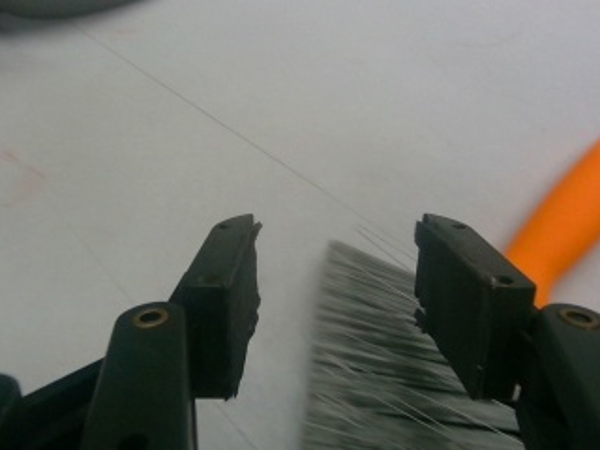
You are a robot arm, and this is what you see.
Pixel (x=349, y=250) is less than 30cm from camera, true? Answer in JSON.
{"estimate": true}
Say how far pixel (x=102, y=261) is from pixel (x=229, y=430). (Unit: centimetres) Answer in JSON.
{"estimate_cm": 9.2}
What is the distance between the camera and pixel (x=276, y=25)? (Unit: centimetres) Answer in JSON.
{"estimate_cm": 27.4}
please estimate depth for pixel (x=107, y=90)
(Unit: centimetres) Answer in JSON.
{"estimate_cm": 25.2}
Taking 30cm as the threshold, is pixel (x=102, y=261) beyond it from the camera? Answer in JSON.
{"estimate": false}
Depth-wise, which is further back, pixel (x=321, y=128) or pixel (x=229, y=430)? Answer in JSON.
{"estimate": "pixel (x=321, y=128)"}
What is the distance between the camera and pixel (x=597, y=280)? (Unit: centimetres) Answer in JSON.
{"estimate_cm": 14.9}
